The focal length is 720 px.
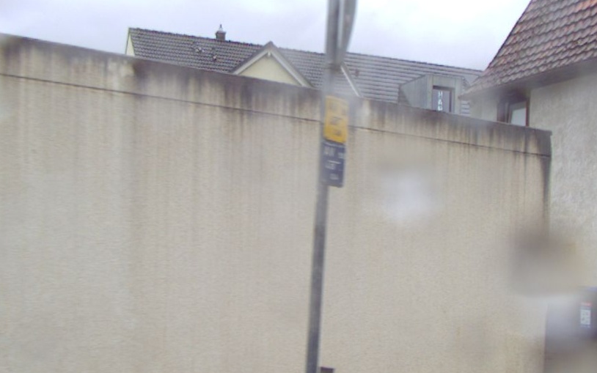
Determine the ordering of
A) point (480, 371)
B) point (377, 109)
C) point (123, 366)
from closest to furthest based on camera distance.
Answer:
1. point (123, 366)
2. point (377, 109)
3. point (480, 371)

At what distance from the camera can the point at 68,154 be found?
14.7 ft

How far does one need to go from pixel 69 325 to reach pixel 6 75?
1.49m

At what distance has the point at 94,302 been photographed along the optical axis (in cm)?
452

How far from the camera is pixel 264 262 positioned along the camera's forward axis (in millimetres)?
5223

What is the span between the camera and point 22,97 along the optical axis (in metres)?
4.33

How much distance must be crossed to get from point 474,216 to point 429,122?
0.93 meters

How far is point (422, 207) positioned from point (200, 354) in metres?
2.33

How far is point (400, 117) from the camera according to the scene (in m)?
6.03

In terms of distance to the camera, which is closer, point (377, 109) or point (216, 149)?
point (216, 149)

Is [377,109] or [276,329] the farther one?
[377,109]

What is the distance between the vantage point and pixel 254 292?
5.18 metres

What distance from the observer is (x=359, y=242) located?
5782 mm

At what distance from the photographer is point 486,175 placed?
261 inches

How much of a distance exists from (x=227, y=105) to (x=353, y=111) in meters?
1.15

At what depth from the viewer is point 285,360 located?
207 inches

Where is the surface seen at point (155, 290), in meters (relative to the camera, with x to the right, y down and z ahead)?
(-0.96, 0.66, 4.76)

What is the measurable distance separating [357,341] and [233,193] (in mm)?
1561

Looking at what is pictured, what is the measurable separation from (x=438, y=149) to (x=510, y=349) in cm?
196

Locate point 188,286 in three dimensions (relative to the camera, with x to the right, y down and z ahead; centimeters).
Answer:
(-76, 66, 489)

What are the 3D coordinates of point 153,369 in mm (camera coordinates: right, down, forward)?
(-970, 1173, 4692)

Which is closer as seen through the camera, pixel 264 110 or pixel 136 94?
pixel 136 94

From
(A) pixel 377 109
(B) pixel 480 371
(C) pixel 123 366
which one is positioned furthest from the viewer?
(B) pixel 480 371
